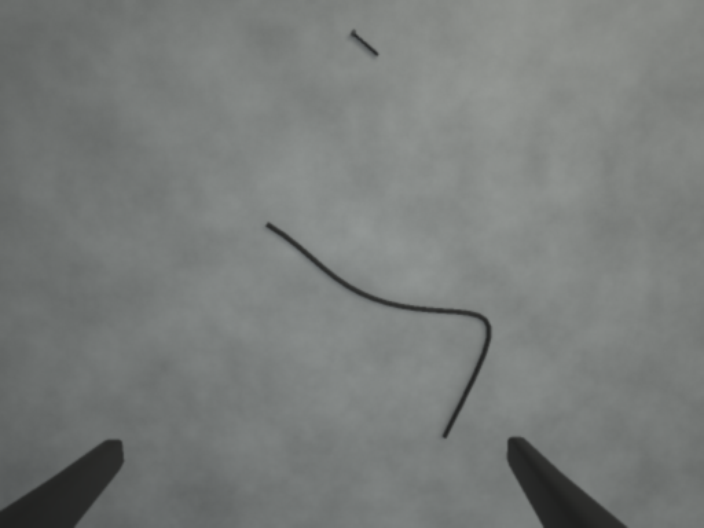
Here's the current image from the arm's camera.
Estimate how far from the lens the bolt at 363,41 is. Tell me briefly.
Somewhere near 315 millimeters.
Estimate how far from the lens the point at 601,363 is. Tell me briefly.
Somewhere near 365 millimeters.
Estimate how far from the lens the point at 222,404 is. Tell me briefly.
Somewhere near 365 millimeters.
Estimate how far from the lens the point at 373,388 is. Tell me briefly.
Somewhere near 365 millimeters.
